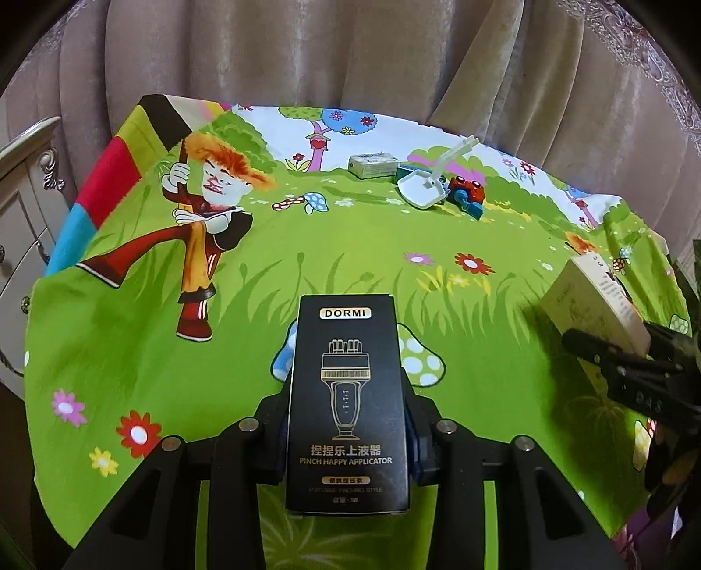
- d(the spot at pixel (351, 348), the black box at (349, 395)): 1.8 cm.
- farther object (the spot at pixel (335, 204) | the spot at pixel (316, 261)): The spot at pixel (335, 204).
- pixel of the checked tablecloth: No checked tablecloth in view.
